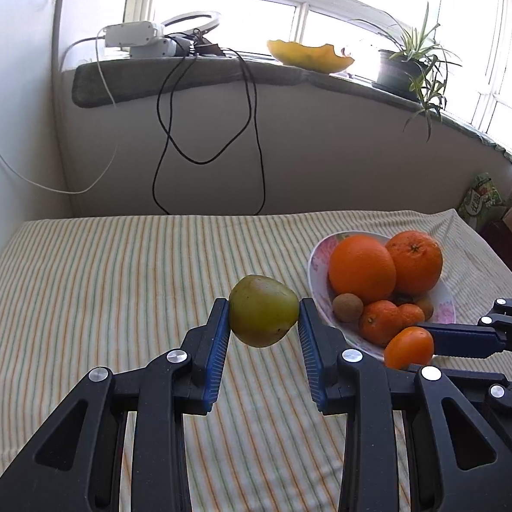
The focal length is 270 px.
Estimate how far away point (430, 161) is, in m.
0.62
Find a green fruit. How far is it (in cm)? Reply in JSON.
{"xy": [264, 311], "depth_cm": 10.4}
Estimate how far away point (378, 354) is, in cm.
18.7
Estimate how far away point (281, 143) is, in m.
0.50
